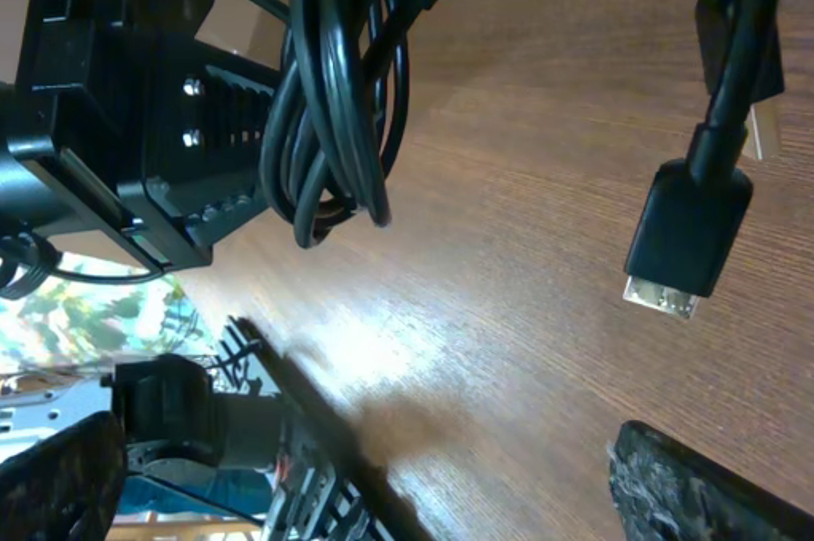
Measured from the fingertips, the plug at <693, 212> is 2.7 inches away.
